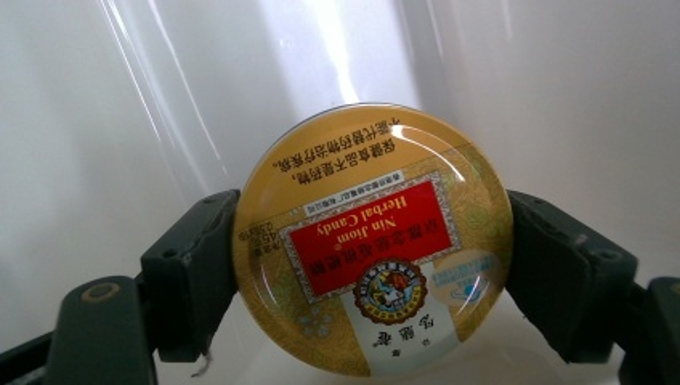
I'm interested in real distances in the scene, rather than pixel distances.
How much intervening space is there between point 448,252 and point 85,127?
17.6cm

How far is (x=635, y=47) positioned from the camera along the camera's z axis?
7.75 inches

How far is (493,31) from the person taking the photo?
0.18 metres

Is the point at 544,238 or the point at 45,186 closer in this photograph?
the point at 544,238

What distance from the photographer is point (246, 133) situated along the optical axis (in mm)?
176

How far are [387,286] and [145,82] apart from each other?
0.15 metres

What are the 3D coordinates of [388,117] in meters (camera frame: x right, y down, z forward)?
(0.010, -0.015, 0.068)

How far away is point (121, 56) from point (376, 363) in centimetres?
17.2

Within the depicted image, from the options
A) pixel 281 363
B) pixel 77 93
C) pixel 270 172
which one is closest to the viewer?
pixel 270 172

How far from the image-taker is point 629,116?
0.20 m

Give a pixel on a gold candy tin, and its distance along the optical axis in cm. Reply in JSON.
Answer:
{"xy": [371, 239], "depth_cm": 7.2}

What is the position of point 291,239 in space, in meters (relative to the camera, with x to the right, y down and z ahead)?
(-0.010, 0.010, 0.071)

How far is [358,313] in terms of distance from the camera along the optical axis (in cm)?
7.6

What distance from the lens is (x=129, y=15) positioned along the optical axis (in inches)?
6.26

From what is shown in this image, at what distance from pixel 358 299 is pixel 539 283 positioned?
0.04 meters

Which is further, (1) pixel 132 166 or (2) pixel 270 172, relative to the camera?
(1) pixel 132 166

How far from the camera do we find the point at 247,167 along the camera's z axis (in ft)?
0.59

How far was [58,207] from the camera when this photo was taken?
6.69 inches
